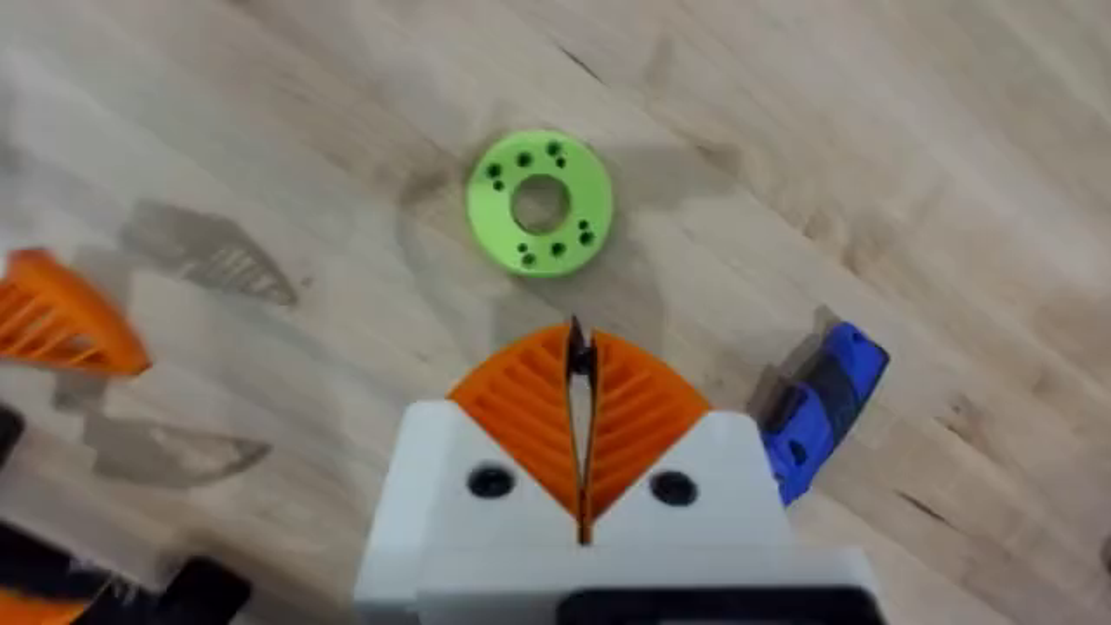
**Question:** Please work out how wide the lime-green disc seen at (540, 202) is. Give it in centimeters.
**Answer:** 9.0 centimeters

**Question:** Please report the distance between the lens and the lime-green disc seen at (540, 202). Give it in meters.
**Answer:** 0.409 meters

